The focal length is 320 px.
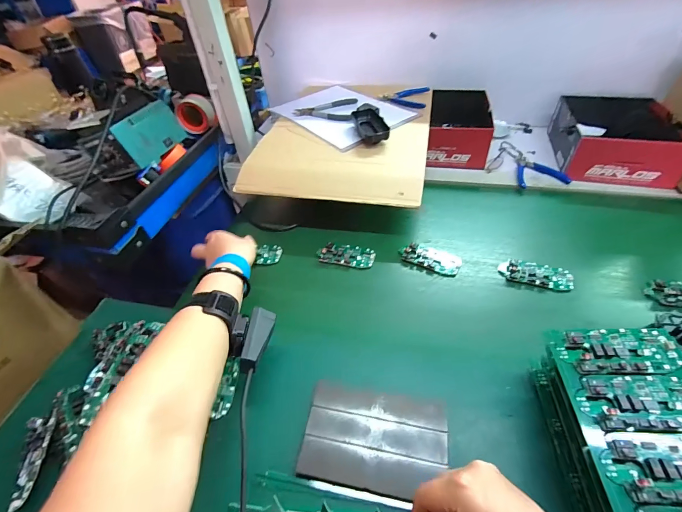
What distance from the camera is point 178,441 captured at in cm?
24.0

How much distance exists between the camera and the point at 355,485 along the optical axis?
0.32 meters

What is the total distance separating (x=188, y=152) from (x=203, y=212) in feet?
0.59

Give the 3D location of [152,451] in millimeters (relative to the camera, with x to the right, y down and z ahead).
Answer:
(-128, 133, 220)

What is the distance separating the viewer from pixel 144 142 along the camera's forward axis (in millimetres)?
612

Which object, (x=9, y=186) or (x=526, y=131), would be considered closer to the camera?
(x=9, y=186)

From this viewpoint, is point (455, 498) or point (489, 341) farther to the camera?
point (489, 341)

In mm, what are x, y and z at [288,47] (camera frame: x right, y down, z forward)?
(-134, -536, 835)

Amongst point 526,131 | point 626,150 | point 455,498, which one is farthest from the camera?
point 526,131

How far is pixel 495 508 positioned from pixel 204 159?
74.5 centimetres

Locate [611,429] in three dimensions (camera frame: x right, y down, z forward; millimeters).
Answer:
(226, 144, 270)

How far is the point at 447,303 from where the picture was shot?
0.48 metres

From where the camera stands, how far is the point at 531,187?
64.3cm

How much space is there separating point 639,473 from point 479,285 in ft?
0.89

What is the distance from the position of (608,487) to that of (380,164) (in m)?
0.49

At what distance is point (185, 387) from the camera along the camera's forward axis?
0.27 meters

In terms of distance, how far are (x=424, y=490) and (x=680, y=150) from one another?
0.71 metres

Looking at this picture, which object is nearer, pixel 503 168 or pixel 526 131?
pixel 503 168

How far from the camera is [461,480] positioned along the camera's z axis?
0.794 ft

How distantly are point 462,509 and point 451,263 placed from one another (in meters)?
0.35

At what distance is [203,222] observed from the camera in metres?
0.82

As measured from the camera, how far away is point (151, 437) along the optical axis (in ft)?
0.74

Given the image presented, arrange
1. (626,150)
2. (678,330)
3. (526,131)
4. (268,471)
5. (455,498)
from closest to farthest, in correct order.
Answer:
(455,498), (268,471), (678,330), (626,150), (526,131)
